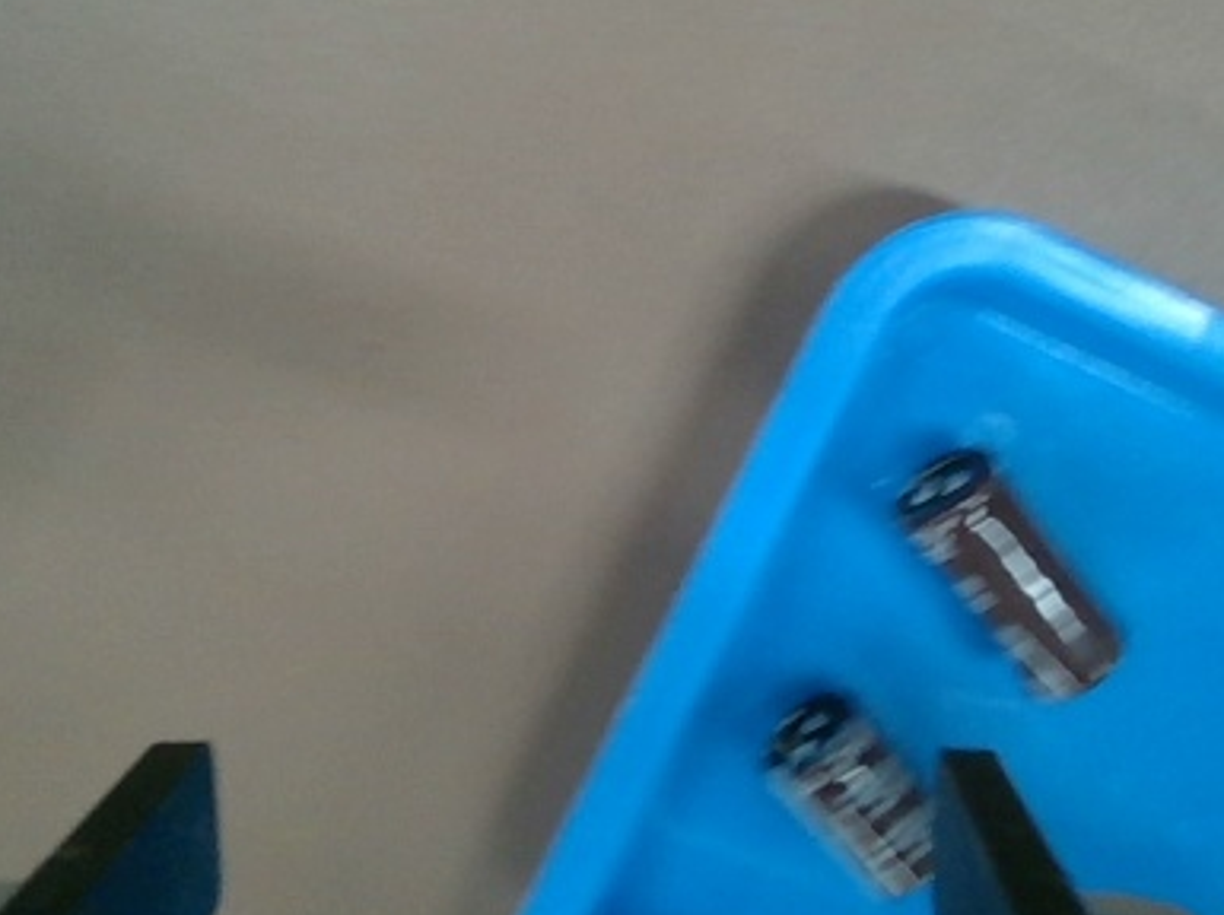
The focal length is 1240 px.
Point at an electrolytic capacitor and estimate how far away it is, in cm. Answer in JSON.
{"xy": [964, 519], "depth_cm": 29.7}
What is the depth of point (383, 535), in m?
0.321
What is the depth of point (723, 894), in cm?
34.4
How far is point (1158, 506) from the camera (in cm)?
32.1
